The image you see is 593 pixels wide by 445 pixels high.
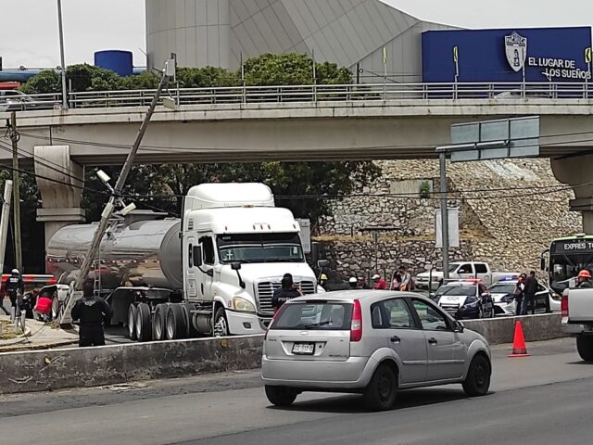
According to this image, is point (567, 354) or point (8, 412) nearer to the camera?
point (8, 412)

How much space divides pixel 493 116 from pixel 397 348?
107 ft

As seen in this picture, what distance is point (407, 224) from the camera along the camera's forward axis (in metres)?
79.8

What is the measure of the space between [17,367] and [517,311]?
24062mm

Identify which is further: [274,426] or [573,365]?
[573,365]

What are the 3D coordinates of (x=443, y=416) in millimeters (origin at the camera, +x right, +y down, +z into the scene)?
(1843, 2436, 13442)

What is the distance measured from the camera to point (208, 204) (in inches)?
1093

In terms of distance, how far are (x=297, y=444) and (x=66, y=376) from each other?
7.27 meters

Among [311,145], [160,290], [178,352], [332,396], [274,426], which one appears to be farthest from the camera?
[311,145]

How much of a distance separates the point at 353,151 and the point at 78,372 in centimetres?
3029

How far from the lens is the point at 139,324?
29.9 metres

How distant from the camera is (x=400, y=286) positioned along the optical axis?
1501 inches

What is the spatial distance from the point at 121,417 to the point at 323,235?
63294 millimetres

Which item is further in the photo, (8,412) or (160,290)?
(160,290)

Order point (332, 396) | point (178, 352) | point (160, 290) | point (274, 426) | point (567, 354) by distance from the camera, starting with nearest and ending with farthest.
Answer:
point (274, 426) < point (332, 396) < point (178, 352) < point (567, 354) < point (160, 290)

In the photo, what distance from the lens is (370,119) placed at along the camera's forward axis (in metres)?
45.7

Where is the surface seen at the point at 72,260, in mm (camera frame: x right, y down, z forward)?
(-7706, 1293, 37093)

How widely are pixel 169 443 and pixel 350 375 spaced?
3019mm

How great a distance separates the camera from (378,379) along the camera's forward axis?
1406 centimetres

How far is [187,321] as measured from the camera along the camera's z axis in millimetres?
27594

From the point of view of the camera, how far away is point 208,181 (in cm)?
6224

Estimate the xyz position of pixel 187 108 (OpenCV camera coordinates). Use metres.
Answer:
(-4.62, -4.86, 45.67)

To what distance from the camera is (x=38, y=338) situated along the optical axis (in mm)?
29347
